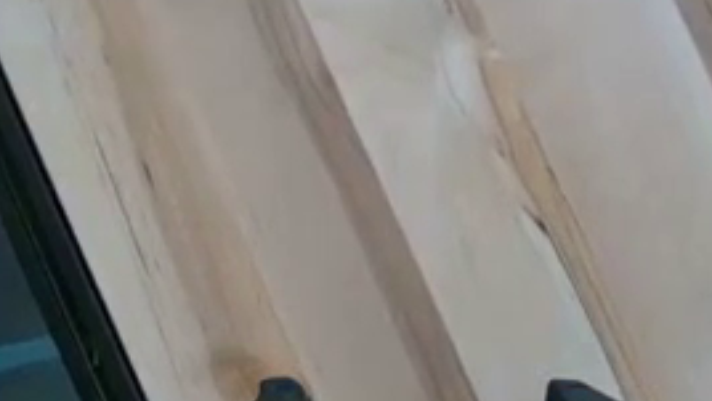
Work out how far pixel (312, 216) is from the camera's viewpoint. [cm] about 24.7 cm
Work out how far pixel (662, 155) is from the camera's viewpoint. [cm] about 22.1 cm
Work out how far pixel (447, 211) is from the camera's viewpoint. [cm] about 23.6 cm
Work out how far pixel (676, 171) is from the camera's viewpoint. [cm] about 22.0 cm
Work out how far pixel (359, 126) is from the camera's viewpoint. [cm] about 24.2 cm
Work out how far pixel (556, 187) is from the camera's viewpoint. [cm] about 22.8 cm
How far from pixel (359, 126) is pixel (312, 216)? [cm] about 2.9 cm
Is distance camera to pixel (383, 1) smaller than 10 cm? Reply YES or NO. NO
